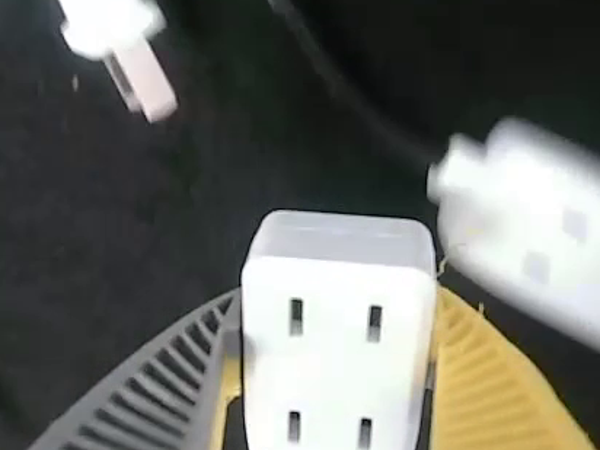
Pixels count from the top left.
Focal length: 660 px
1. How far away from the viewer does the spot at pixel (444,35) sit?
13.0 cm
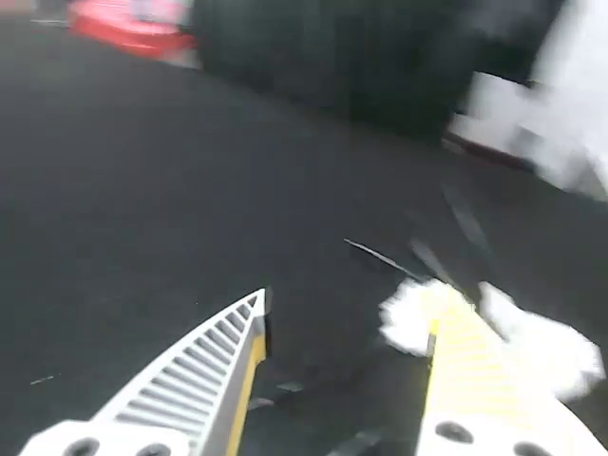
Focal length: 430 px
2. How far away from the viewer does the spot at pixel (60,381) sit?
24.4 cm
